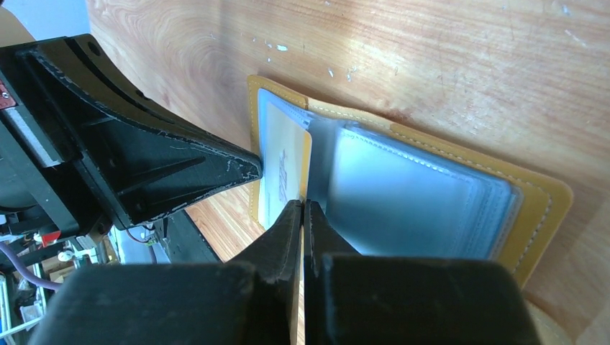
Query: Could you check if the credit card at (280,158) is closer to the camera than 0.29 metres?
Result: Yes.
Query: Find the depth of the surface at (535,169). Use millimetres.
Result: Around 91 millimetres.
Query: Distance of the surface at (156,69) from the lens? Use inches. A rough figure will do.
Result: Looks like 13 inches.
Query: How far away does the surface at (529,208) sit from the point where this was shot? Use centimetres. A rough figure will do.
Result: Roughly 9 centimetres.
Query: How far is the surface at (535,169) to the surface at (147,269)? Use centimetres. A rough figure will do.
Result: The distance is about 10 centimetres.
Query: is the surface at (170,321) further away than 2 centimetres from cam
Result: Yes.
